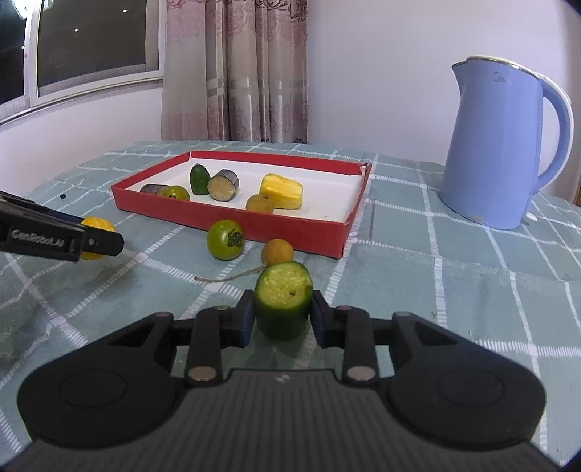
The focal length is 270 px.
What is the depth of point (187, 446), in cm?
3.4
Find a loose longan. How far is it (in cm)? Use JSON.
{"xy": [277, 251], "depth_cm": 21.5}
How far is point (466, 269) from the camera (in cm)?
21.6
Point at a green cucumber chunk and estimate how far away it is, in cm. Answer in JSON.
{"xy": [283, 303], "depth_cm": 12.4}
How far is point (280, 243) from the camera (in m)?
0.220
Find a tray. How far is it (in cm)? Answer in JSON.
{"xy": [290, 232], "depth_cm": 23.5}
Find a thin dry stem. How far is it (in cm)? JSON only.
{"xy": [232, 277], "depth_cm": 21.7}
